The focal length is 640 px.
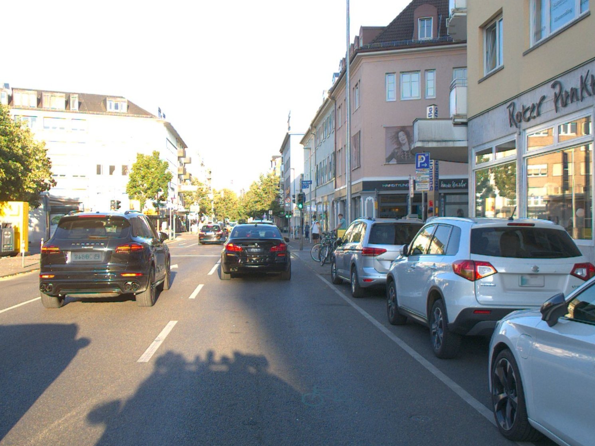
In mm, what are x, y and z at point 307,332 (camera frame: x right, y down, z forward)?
(139, 1477, 9104)

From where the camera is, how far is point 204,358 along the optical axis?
717 centimetres

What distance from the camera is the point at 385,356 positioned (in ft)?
24.9

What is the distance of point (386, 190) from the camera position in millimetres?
38209

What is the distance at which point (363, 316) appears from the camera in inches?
421

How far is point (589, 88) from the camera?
12.8 meters

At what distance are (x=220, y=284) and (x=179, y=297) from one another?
3.03m

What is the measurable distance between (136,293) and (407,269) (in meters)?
4.73

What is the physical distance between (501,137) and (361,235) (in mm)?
6105

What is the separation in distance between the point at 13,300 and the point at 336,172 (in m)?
38.7

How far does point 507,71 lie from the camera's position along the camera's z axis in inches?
663

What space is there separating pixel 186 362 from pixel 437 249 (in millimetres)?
3439

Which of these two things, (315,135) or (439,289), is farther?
(315,135)

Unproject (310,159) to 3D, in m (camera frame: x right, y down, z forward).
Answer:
(1.42, -6.82, 72.60)

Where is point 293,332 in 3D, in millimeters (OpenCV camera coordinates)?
(-50, 1468, 9036)

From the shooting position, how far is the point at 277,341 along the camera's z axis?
27.2 ft

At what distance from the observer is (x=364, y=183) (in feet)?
126

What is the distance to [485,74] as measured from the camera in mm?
18874

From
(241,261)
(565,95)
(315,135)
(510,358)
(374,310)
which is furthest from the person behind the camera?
(315,135)

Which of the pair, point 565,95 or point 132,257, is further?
point 565,95

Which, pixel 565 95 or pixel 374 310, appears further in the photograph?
pixel 565 95

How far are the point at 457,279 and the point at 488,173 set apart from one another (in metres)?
13.2

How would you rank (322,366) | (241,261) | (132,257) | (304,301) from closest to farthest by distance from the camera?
(322,366), (132,257), (304,301), (241,261)
